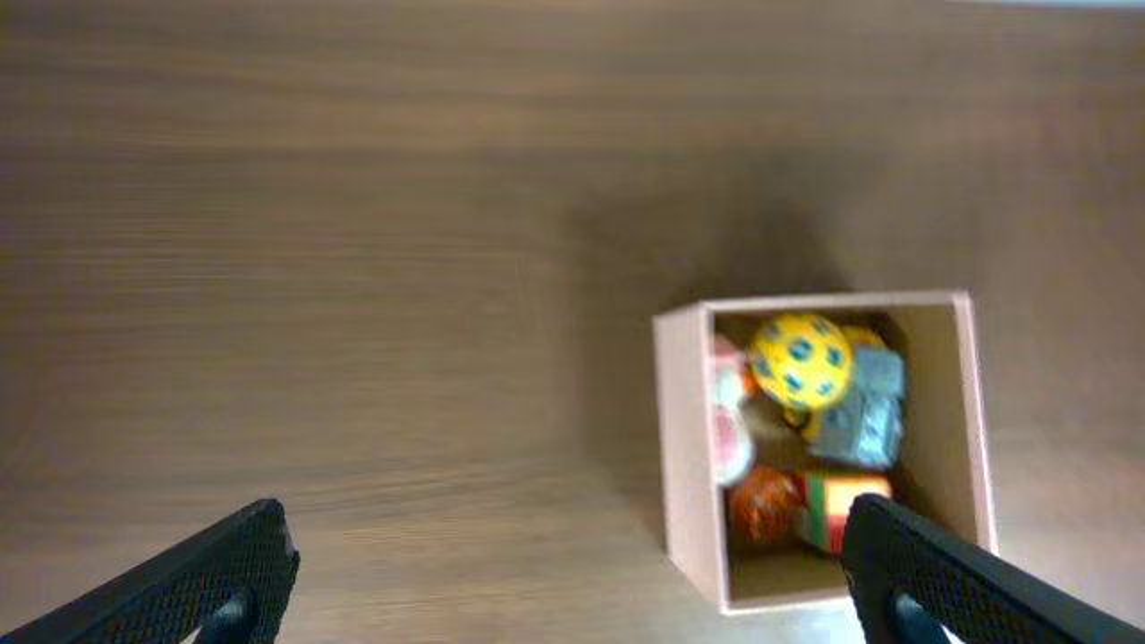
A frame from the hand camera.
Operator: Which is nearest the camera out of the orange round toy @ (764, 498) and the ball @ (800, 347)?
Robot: The ball
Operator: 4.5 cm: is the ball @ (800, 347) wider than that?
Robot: Yep
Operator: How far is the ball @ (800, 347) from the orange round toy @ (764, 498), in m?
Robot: 0.131 m
